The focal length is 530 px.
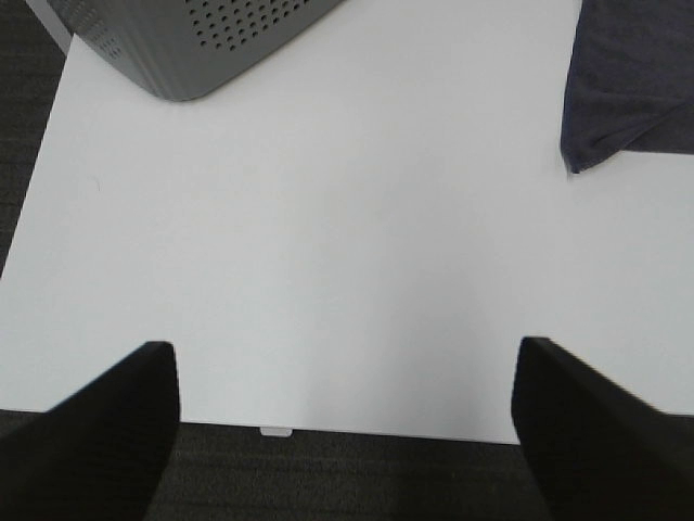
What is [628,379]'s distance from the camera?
353mm

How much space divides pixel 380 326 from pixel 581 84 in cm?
25.8

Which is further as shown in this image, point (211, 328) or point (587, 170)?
point (587, 170)

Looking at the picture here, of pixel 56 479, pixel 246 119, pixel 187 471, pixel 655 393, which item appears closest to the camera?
pixel 56 479

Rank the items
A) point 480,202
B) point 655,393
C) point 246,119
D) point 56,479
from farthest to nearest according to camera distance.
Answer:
point 246,119, point 480,202, point 655,393, point 56,479

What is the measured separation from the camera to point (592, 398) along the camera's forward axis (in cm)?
9.0

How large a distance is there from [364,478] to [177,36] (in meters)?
0.867

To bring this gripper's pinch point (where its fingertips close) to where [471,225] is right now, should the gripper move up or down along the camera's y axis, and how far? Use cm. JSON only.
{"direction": "up", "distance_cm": 4.0}

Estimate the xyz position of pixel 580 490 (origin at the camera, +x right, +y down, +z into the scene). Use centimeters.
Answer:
(4.1, 4.4, 9.3)

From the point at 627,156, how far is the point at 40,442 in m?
0.435

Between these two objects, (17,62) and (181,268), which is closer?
(181,268)

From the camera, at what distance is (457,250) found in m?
0.388

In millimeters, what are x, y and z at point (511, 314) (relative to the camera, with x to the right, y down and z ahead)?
(115, 53, 370)

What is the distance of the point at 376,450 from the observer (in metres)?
1.009

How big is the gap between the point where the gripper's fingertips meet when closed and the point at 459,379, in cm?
25.3

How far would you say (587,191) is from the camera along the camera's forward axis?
404mm

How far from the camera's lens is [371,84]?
44.3cm

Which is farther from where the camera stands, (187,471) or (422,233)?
(187,471)

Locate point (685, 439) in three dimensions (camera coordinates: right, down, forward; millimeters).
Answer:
(50, 29, 78)

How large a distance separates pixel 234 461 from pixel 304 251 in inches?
29.87

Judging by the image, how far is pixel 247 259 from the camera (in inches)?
15.30

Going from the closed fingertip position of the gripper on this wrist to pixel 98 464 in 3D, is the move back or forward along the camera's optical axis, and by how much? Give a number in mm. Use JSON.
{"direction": "back", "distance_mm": 36}

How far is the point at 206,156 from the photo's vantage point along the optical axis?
421 millimetres

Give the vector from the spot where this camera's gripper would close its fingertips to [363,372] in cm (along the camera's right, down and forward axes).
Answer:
(1.3, 5.9, 23.6)

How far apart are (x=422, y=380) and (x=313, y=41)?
0.292 meters

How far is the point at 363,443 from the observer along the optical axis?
1013 mm

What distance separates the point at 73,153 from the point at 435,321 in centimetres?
30.7
